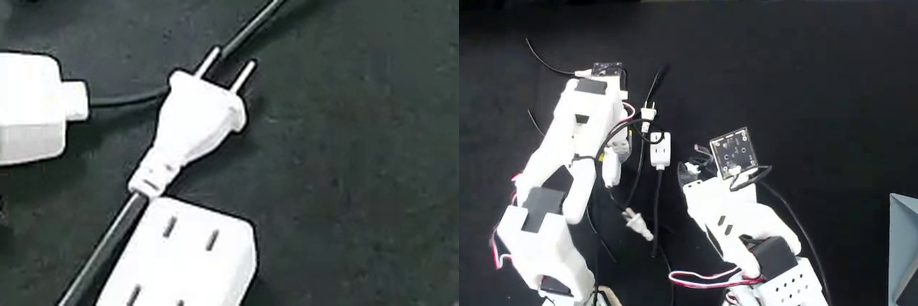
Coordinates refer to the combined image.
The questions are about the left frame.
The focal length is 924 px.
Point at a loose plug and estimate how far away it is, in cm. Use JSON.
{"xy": [194, 117], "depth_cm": 26.5}
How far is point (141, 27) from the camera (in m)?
0.300
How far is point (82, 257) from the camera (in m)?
0.258
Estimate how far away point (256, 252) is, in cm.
25.3
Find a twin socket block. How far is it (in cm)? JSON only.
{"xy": [174, 286], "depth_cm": 22.8}
